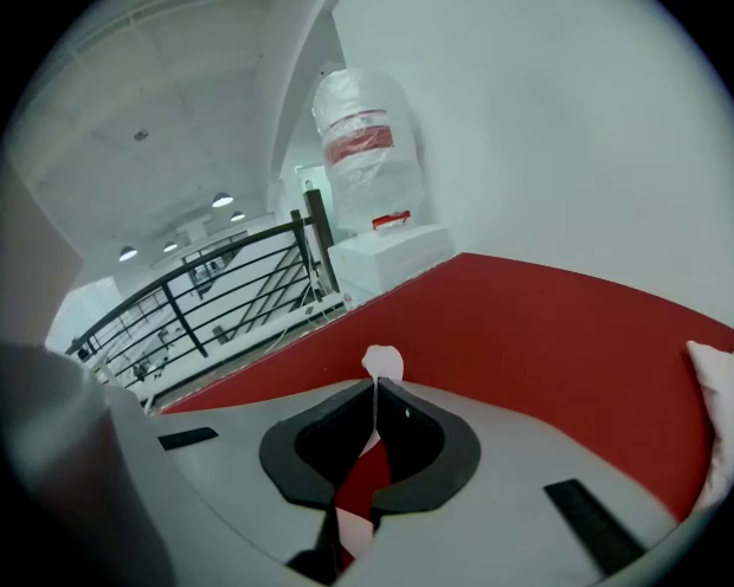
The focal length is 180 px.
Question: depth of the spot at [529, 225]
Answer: Maybe 29.6 centimeters.

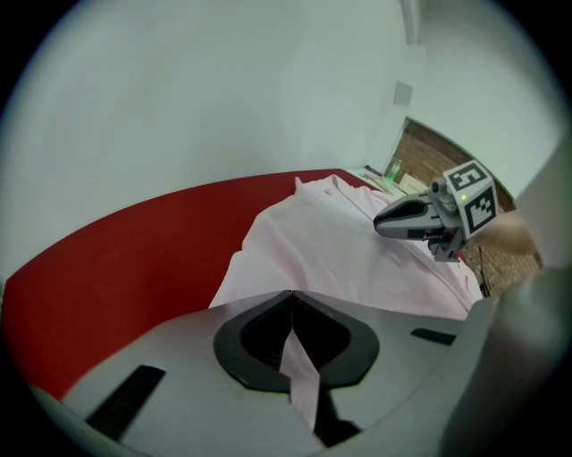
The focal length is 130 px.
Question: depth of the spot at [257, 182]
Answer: Maybe 29.2 centimeters.

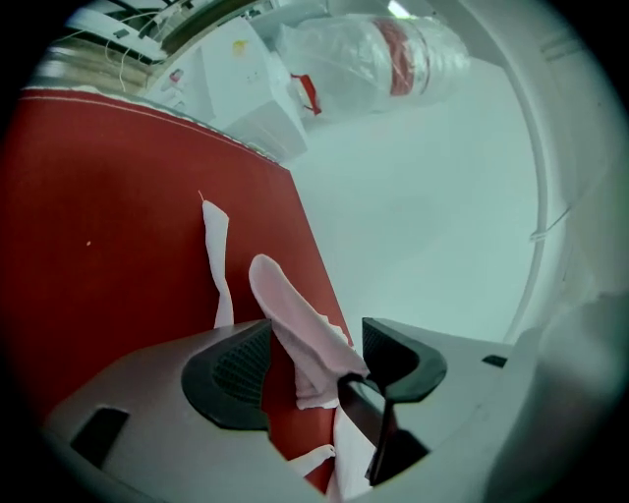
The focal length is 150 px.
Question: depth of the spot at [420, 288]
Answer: Maybe 54.7 centimeters.

